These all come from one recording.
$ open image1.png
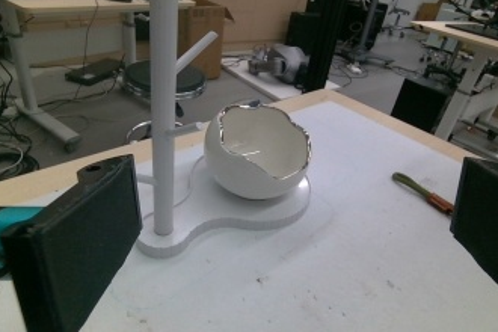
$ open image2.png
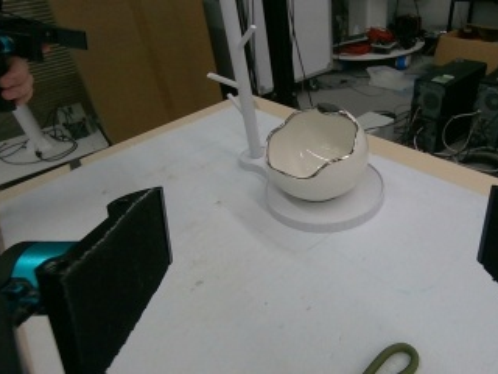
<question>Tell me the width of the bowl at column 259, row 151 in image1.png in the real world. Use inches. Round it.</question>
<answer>That'd be about 5 inches.</answer>
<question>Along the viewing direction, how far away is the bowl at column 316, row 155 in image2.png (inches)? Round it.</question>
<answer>About 18 inches.</answer>
